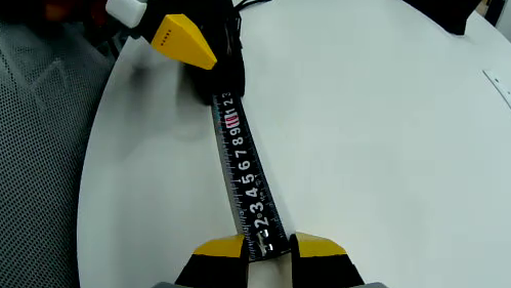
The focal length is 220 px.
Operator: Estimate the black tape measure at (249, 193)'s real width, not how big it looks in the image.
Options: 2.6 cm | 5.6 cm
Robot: 2.6 cm
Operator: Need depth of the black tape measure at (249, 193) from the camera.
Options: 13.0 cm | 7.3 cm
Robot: 13.0 cm
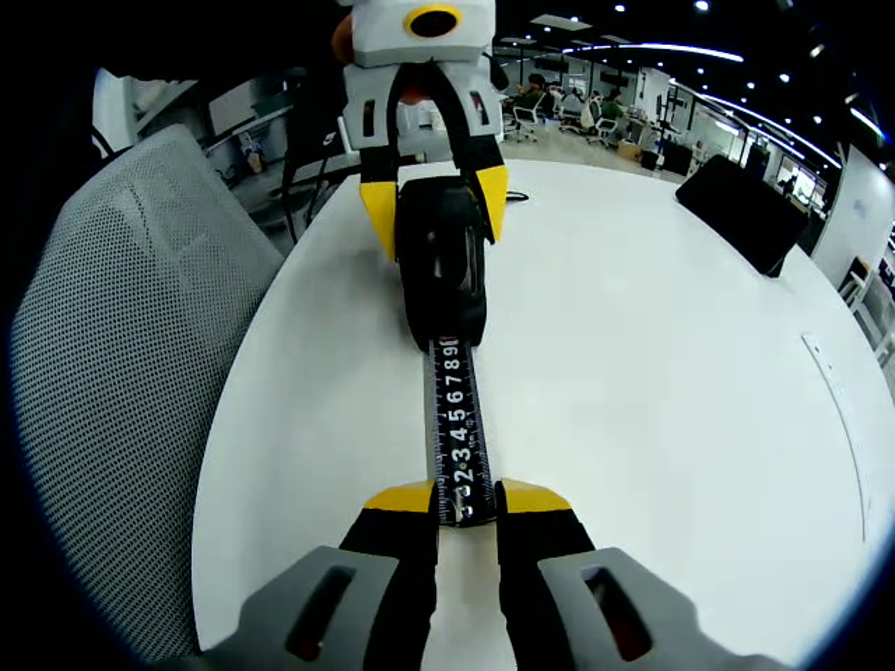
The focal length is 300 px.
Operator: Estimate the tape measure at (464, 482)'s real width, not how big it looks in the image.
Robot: 2.2 cm
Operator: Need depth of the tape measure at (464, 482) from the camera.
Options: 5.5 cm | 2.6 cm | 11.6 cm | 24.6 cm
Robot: 11.6 cm
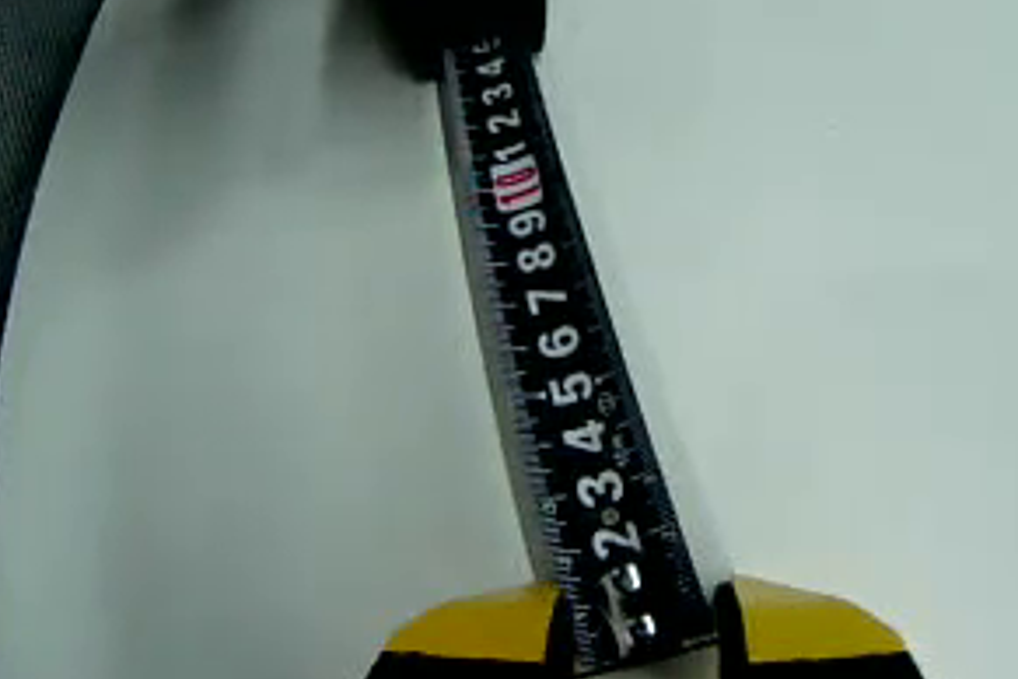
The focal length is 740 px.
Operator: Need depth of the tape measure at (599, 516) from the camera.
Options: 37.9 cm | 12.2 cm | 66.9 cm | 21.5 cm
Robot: 12.2 cm
